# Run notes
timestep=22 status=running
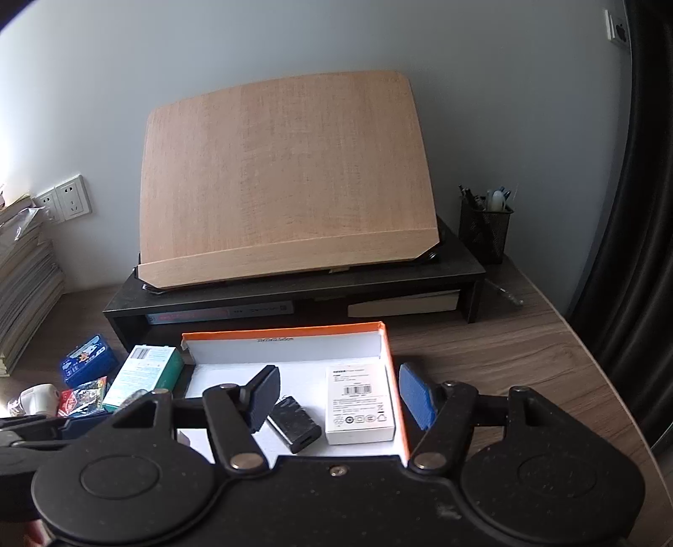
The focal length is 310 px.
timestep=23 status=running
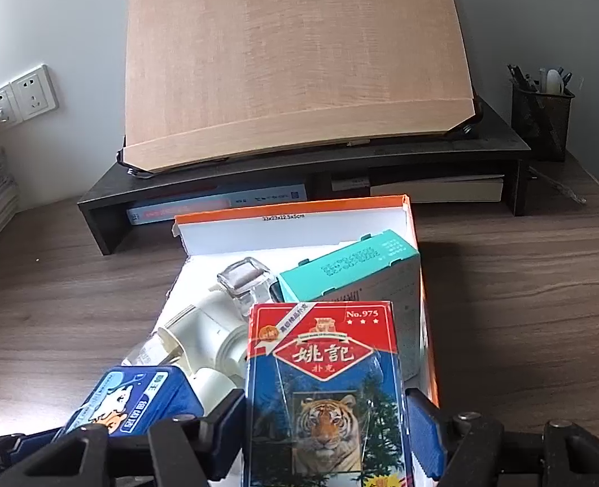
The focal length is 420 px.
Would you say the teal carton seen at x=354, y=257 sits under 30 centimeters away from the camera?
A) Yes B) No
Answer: A
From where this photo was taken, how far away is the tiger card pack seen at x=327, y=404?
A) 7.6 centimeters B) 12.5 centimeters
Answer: B
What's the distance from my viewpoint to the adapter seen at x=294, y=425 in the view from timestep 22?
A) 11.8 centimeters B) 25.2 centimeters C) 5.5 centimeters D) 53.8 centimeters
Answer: B
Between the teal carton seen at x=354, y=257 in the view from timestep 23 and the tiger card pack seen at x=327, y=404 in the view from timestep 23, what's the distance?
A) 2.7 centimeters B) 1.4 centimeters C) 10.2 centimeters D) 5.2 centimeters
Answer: C
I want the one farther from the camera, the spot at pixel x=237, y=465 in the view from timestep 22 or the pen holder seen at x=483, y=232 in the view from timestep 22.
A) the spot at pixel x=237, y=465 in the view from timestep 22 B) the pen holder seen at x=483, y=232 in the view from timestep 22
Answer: B
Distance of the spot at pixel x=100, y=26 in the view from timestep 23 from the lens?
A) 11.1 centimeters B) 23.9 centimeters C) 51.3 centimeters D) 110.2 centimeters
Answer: C
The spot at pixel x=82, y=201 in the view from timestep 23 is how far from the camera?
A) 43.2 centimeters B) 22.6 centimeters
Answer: A
